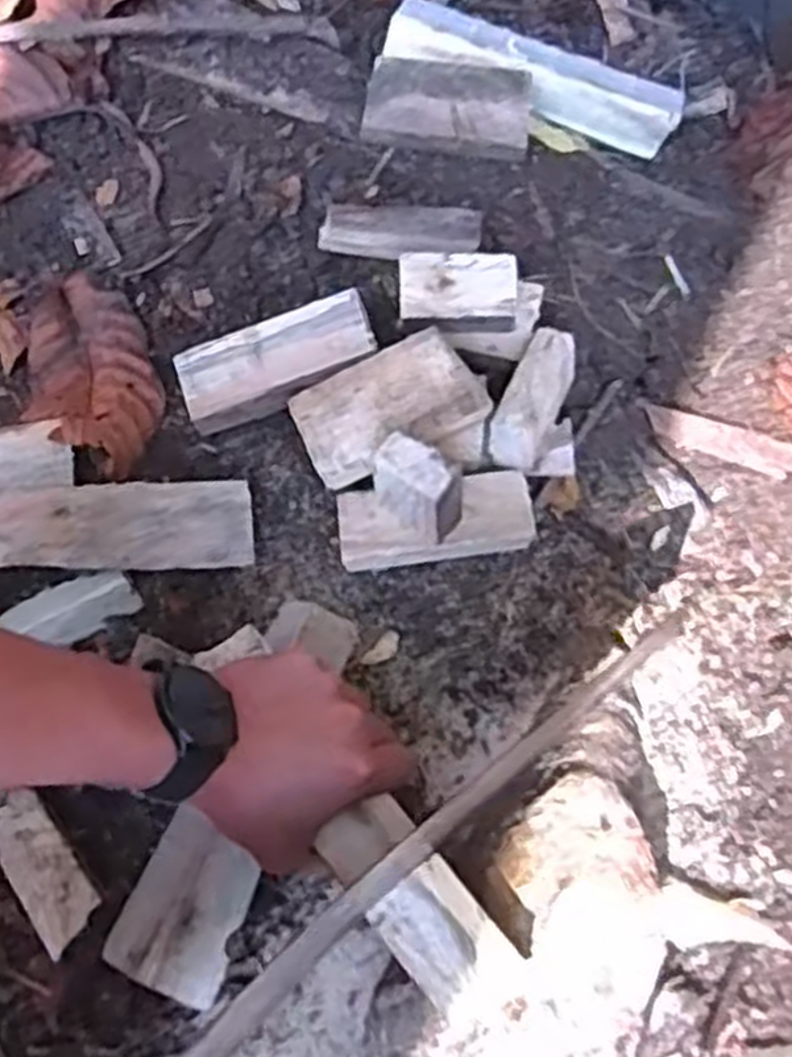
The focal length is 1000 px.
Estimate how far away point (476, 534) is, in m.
0.560
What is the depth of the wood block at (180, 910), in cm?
52.2
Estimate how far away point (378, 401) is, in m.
0.554
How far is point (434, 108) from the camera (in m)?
0.624
